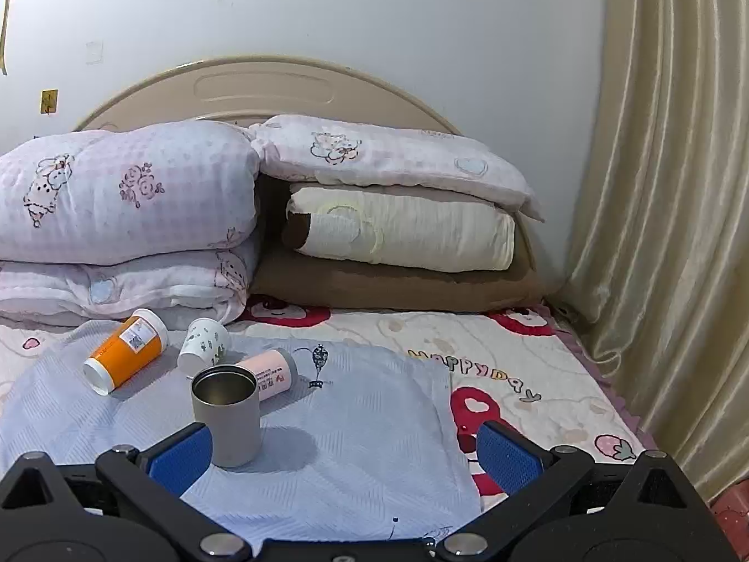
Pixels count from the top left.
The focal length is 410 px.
Lengthwise, the grey metal cup @ <224, 391> comes in at around 12.2 cm.
The distance from the grey cloth @ <362, 456> to the orange cup @ <141, 339> is 37.0 cm.
The range from the camera to the orange cup @ <141, 339> is 57.9 cm.
